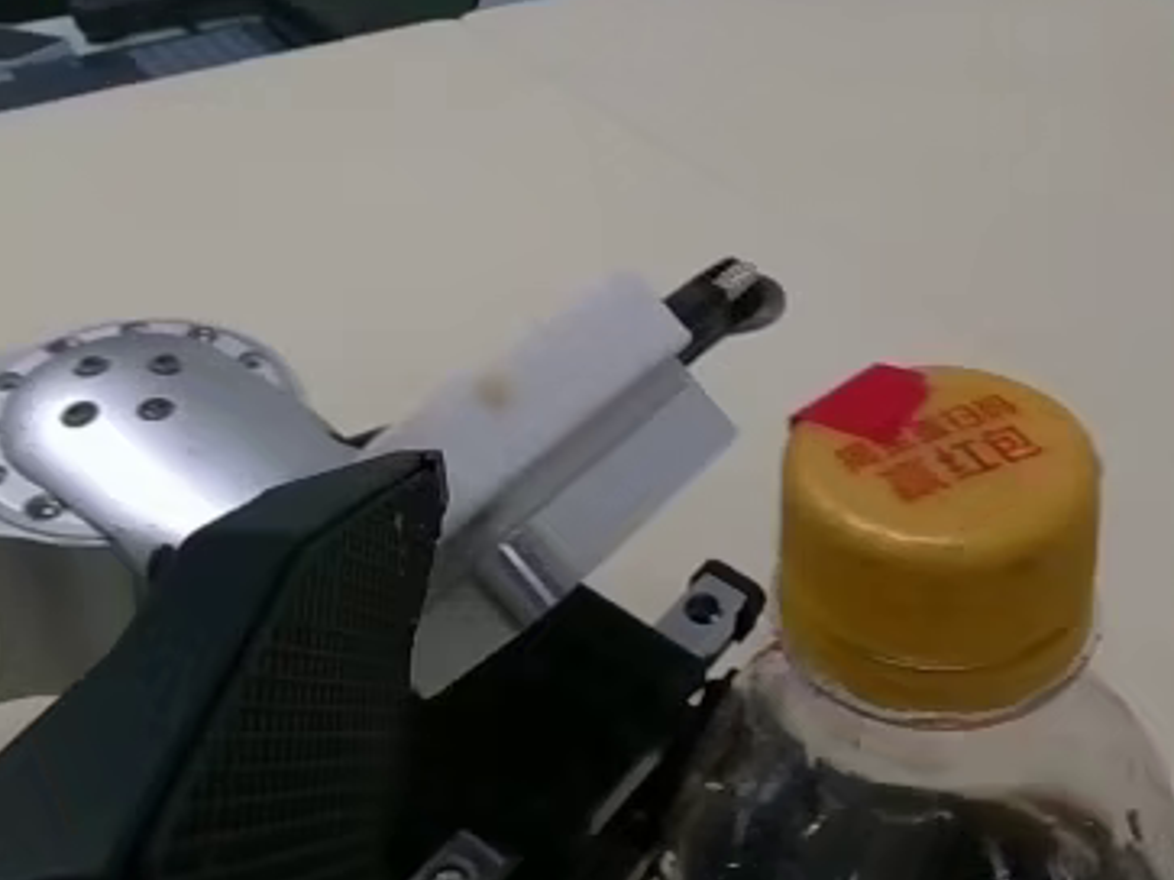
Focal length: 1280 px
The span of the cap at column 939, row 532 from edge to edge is 1.0 inches.
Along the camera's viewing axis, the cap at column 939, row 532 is 3.9 inches out.
